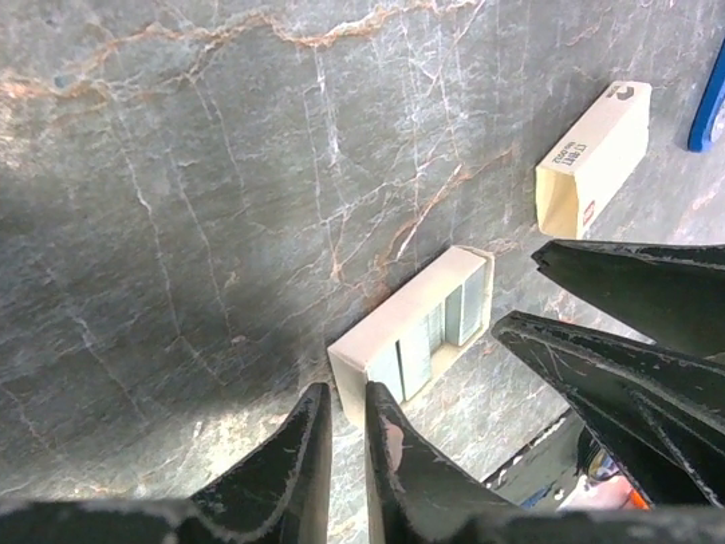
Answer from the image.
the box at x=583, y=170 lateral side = right
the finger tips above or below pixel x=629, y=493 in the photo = above
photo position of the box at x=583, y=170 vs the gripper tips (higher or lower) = higher
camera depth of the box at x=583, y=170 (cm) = 19.1
